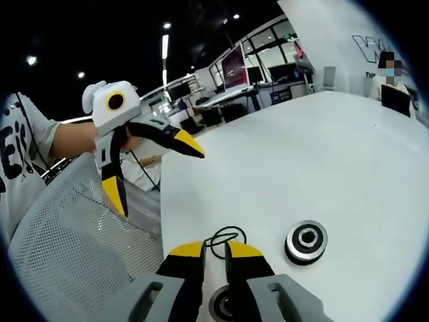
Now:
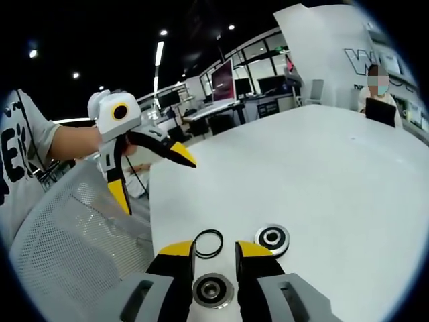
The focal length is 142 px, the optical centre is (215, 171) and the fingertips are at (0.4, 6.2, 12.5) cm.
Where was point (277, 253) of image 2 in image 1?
[313, 257]
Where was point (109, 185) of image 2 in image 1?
[103, 183]
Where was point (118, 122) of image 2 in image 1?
[115, 113]
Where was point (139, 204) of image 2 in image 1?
[150, 198]
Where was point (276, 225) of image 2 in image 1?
[311, 221]
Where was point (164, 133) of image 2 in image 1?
[168, 121]
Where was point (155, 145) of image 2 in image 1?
[157, 135]
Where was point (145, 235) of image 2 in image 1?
[157, 229]
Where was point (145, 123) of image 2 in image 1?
[146, 112]
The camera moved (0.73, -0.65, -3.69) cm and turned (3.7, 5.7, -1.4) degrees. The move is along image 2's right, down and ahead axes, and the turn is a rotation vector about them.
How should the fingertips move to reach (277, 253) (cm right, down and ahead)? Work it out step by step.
Same point in image 1: (313, 257)
Lens distortion: too large to triangulate
Depth by eye ~ 12.3 cm
Right of the camera ~ 6.7 cm
Down from the camera ~ 8.7 cm
Offset = (right, down, depth) - fingertips = (6.7, 8.7, 12.3) - (0.4, 6.2, 12.5) = (6.3, 2.5, -0.2) cm
Between the fingers? no
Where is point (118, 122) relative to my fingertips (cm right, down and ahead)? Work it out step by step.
Same point in image 1: (115, 113)
Lens distortion: too large to triangulate
Depth by eye ~ 16.8 cm
Right of the camera ~ -14.5 cm
Down from the camera ~ -7.4 cm
Offset = (right, down, depth) - fingertips = (-14.5, -7.4, 16.8) - (0.4, 6.2, 12.5) = (-14.9, -13.6, 4.3) cm
Between the fingers? no
